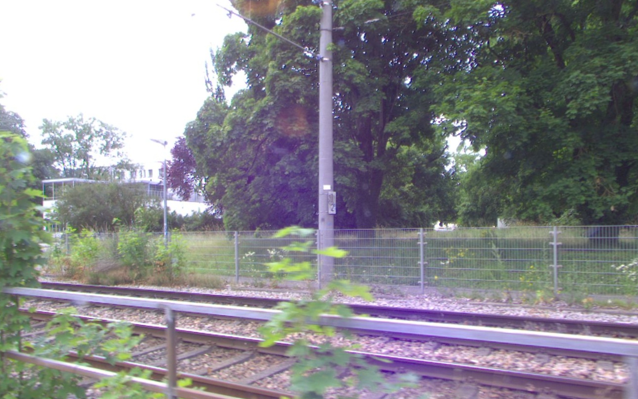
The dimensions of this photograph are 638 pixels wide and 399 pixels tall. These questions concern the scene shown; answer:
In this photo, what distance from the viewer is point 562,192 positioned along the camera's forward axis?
12.4m

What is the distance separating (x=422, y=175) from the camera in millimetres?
47541

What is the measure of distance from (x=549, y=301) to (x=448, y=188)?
40.4 meters

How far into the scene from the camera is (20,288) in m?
3.25

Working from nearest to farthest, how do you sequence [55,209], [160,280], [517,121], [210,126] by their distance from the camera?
1. [55,209]
2. [517,121]
3. [160,280]
4. [210,126]

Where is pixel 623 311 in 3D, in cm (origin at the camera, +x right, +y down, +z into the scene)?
(511, 181, 800)

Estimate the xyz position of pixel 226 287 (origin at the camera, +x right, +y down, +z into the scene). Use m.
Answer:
(-2.38, 2.18, 12.39)

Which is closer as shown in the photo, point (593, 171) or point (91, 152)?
point (593, 171)

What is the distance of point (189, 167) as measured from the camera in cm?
3001

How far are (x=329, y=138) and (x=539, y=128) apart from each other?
5.50 meters

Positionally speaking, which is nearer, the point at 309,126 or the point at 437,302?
the point at 437,302

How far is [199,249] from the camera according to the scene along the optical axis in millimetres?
19058

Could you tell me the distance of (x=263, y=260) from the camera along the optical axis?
17.1 metres

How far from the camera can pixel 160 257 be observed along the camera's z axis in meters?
13.7

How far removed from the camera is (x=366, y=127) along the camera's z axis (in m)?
19.8

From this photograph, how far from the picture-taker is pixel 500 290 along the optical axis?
36.5 feet

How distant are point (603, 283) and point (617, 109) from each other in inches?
198

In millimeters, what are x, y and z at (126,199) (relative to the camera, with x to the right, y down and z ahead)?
(-11250, 34, 28679)

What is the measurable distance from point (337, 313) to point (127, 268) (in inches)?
316

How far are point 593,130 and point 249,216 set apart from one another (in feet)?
40.8

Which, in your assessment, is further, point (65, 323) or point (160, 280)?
point (160, 280)

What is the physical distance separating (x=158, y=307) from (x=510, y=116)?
8.94 meters

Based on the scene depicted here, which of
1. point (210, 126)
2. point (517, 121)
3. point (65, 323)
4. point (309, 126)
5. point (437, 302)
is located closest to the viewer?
point (65, 323)
